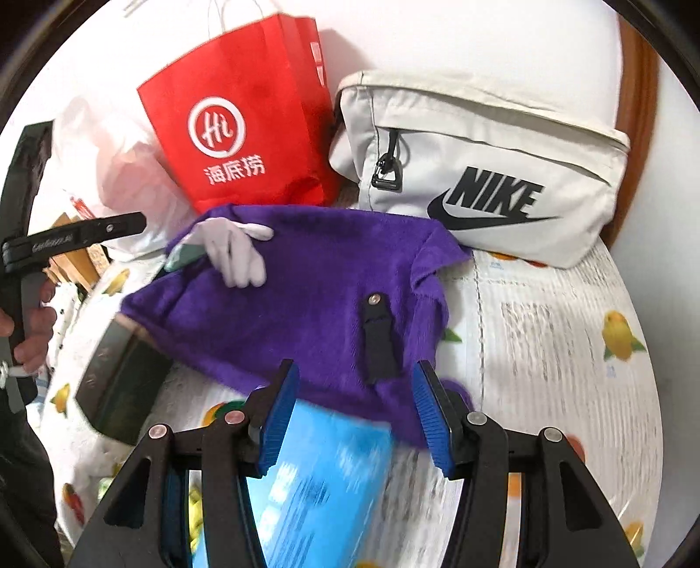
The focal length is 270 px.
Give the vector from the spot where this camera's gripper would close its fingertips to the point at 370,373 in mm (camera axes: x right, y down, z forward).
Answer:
(10, 21, 67)

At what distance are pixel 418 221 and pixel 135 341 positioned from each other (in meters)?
0.307

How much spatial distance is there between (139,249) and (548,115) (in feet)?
1.915

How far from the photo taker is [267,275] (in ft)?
0.958

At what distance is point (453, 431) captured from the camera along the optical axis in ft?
0.231

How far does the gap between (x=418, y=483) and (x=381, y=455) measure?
63 millimetres

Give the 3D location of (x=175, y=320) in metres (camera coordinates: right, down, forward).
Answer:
(-0.214, 0.027, 0.268)

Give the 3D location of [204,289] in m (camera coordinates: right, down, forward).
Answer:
(-0.185, -0.010, 0.293)

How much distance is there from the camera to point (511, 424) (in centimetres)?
16.6

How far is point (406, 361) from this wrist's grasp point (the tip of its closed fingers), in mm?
72

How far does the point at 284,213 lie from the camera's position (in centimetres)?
31.5

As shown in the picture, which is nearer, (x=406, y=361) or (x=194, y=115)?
(x=406, y=361)

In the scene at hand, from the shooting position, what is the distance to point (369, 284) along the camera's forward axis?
0.262 metres

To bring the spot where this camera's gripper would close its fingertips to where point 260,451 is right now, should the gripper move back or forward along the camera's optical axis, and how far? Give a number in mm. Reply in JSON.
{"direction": "back", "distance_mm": 64}

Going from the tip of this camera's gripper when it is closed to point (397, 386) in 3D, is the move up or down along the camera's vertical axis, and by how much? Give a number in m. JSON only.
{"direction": "down", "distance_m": 0.026}

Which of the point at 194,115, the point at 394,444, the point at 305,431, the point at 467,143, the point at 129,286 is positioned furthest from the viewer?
the point at 129,286

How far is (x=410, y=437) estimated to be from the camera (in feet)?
0.513

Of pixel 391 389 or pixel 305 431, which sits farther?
pixel 391 389

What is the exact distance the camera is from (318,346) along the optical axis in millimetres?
227

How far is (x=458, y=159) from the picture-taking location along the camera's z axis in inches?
8.31

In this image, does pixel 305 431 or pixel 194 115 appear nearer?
pixel 305 431

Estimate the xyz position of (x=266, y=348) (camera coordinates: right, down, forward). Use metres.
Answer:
(-0.081, 0.046, 0.233)

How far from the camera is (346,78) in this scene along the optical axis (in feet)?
0.688

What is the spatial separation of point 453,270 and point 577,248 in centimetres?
15.8

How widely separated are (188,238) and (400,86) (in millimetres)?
266

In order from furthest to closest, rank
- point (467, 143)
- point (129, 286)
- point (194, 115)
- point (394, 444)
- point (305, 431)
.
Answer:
point (129, 286), point (194, 115), point (467, 143), point (394, 444), point (305, 431)

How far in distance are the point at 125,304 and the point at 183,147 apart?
22.1 cm
